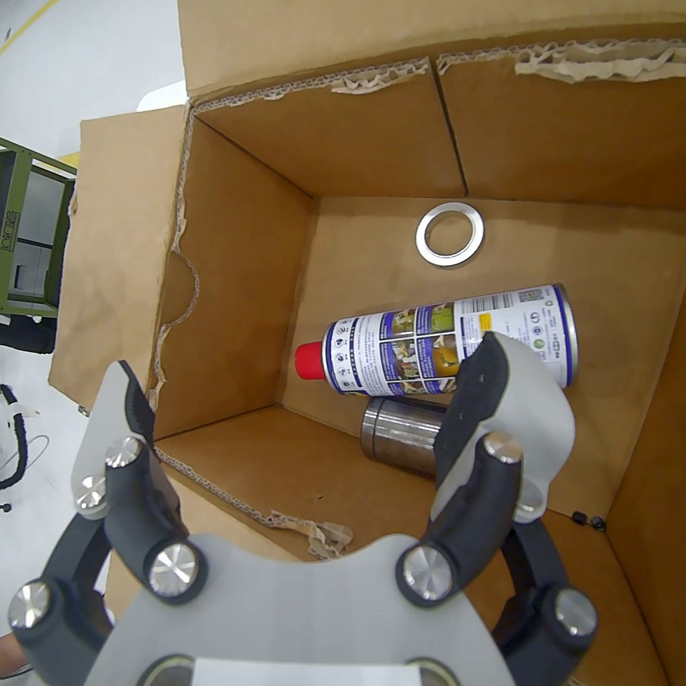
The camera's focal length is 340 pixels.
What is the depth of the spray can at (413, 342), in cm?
24.3
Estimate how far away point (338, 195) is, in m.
0.315
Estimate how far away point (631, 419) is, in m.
0.213
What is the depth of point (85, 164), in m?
0.246
